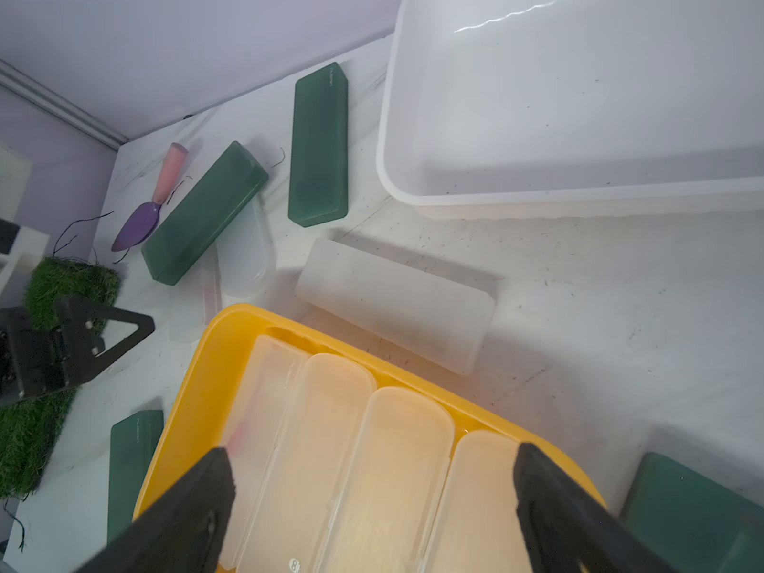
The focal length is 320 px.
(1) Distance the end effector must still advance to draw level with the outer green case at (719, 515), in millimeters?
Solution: approximately 46 mm
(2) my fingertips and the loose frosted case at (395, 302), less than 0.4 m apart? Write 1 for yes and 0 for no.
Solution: 1
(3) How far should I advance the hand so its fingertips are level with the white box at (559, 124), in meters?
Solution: approximately 0.260 m
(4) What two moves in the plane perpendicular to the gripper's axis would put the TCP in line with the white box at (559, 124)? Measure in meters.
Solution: 0.172 m to the right / 0.076 m up
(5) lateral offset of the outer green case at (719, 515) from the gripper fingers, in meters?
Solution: 0.197 m to the right
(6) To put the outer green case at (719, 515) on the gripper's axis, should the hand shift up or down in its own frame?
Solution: down
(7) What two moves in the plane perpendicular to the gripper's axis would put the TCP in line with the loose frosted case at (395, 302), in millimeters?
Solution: 24 mm to the right / 61 mm down
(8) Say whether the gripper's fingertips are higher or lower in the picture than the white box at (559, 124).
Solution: lower
